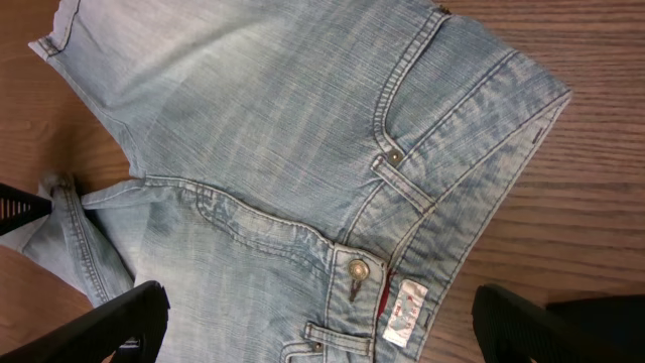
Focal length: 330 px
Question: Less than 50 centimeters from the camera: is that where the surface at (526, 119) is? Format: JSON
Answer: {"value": true}

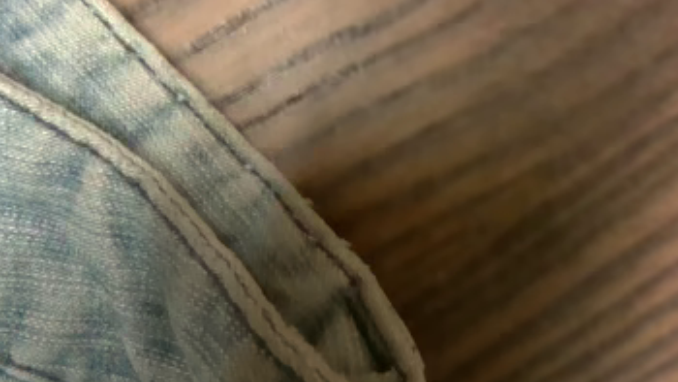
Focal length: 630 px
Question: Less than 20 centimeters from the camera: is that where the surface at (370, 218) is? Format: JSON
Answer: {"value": true}

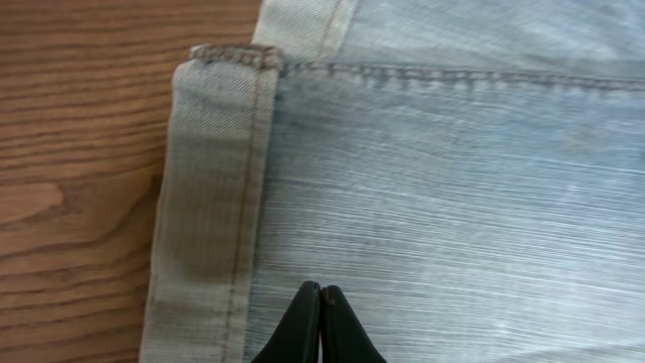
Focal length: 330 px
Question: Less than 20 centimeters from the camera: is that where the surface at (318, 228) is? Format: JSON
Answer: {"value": true}

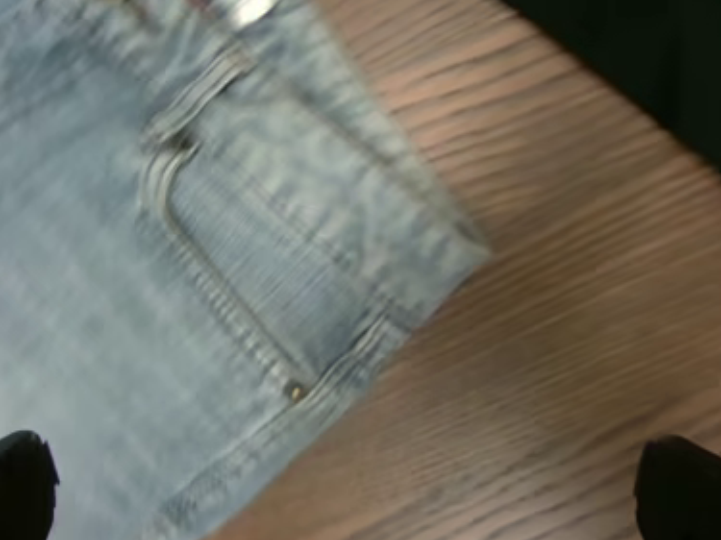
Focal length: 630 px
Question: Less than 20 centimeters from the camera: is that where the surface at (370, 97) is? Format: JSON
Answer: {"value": false}

